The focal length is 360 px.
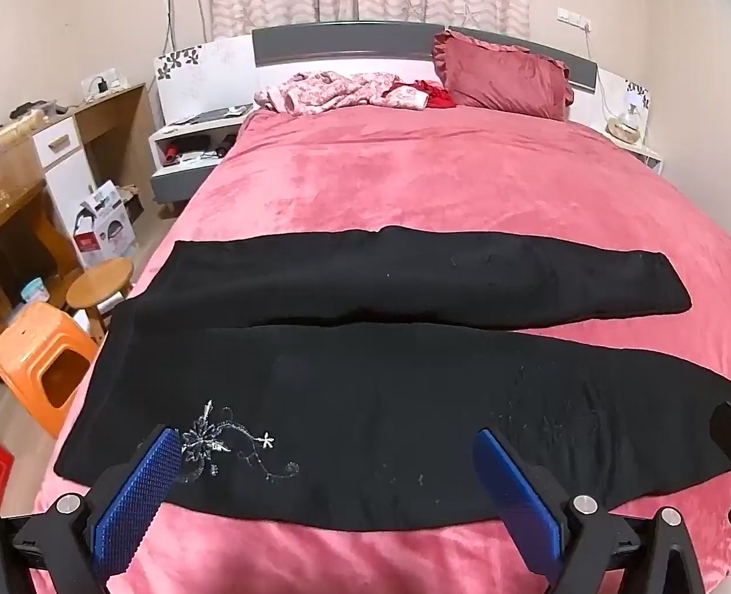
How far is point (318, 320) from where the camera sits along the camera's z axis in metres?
0.363

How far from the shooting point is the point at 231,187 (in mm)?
695

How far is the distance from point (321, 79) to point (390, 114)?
46.1 cm

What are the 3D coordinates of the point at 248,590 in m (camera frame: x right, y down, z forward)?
(-0.083, 0.218, 0.190)

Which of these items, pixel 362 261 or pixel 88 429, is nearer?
pixel 88 429

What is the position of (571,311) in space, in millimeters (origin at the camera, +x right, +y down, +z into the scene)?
(254, 12, 386)

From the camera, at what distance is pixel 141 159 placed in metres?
1.734

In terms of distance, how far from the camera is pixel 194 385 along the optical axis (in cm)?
30.6

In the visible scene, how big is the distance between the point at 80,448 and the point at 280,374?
0.228 m

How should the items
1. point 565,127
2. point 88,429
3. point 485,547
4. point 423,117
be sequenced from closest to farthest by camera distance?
1. point 485,547
2. point 88,429
3. point 423,117
4. point 565,127

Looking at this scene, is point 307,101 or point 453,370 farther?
point 307,101

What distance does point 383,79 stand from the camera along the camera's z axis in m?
1.463

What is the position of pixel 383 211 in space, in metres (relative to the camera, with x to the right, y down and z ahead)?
(0.030, -0.141, 0.575)

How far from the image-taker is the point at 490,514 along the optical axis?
0.237 m

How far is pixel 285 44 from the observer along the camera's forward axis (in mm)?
1398

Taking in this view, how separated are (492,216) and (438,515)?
19.03 inches

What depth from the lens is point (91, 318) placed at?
839 millimetres

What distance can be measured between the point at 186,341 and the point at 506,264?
38.8cm

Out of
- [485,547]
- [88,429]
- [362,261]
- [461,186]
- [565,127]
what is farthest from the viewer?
[565,127]

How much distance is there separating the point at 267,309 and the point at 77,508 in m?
0.316

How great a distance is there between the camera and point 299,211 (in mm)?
580

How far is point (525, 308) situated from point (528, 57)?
172.2cm

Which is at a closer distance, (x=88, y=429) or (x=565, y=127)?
(x=88, y=429)
